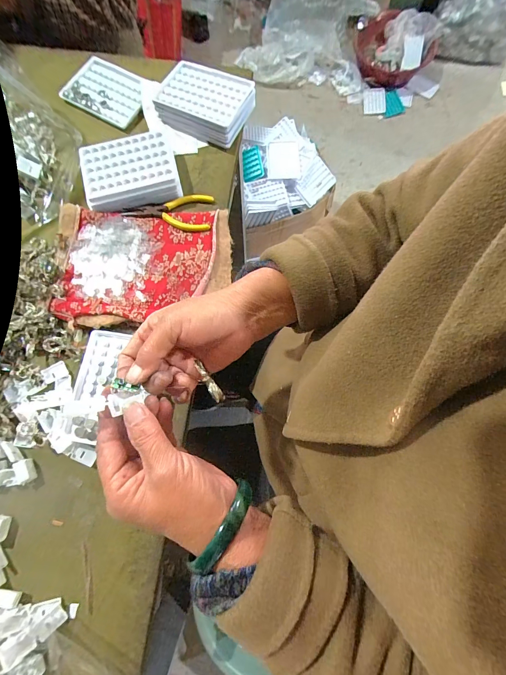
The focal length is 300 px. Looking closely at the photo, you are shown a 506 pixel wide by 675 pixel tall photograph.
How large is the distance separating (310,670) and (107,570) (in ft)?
0.805

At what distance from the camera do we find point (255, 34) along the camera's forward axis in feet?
4.424

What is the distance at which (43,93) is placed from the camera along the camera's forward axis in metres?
0.448

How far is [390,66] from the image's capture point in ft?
4.372

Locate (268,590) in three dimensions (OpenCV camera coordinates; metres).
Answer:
(0.010, 0.165, 0.194)

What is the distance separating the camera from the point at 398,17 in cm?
126.8

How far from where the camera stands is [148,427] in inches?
8.71

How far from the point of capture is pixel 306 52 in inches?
52.34

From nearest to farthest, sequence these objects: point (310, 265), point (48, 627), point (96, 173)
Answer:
point (310, 265) → point (48, 627) → point (96, 173)

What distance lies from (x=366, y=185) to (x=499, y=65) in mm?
849

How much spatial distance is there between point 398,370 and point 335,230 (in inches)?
6.41

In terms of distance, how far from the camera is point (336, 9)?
1.304m

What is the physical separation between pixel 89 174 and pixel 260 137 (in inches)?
24.81

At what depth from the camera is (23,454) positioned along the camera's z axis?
350mm

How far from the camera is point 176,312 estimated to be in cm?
23.5

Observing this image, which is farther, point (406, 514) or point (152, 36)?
point (152, 36)

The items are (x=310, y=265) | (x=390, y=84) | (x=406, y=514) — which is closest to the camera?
(x=406, y=514)

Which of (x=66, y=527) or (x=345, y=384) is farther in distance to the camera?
(x=66, y=527)

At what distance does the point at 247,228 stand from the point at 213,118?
1.530 feet

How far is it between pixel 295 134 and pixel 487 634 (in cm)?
105.4

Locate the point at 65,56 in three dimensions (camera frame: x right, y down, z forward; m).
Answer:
(-0.303, -0.454, 0.480)

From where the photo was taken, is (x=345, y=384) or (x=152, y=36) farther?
(x=152, y=36)

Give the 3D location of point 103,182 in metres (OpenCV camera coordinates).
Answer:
(-0.202, -0.210, 0.402)
